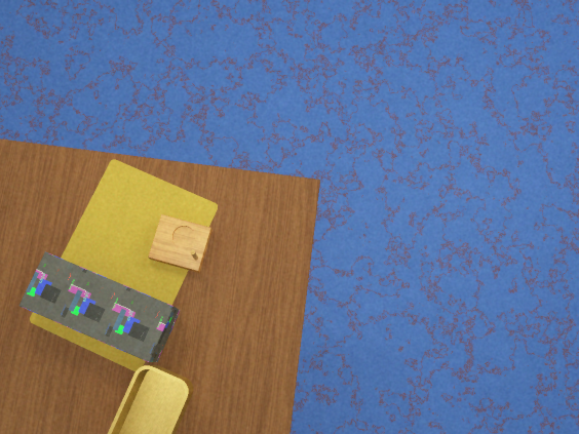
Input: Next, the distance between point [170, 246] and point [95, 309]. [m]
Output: 0.175
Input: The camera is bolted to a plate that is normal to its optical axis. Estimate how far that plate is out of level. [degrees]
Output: 14
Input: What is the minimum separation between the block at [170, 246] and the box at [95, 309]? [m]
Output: 0.064
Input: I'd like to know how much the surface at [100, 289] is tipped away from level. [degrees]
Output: 0
